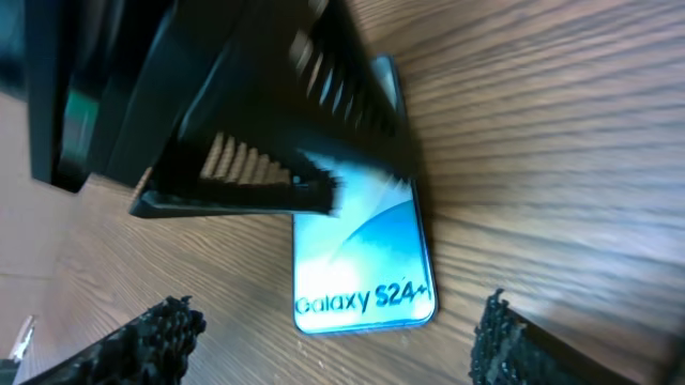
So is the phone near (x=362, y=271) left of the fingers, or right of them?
Right.
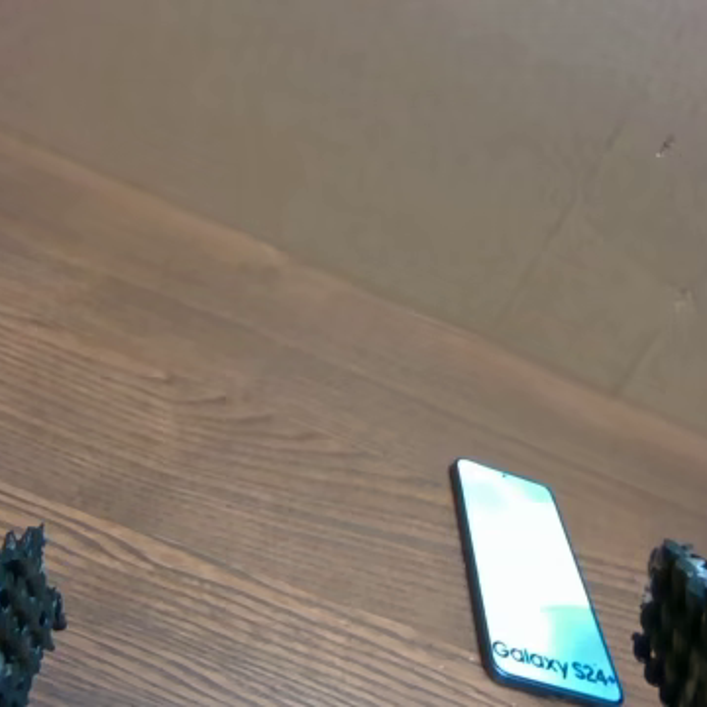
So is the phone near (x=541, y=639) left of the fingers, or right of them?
Right.
